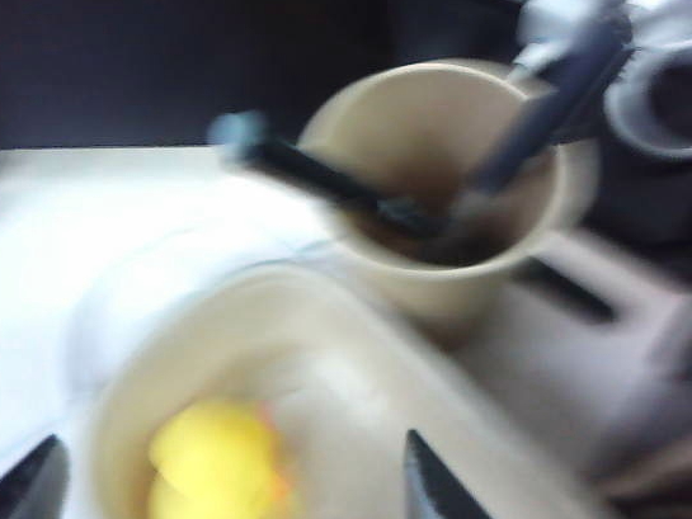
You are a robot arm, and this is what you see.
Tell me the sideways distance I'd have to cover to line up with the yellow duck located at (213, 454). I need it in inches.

left by 0.7 in

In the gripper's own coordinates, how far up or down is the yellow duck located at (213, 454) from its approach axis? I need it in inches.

down by 3.0 in

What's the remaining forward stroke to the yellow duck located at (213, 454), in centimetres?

about 5.1 cm

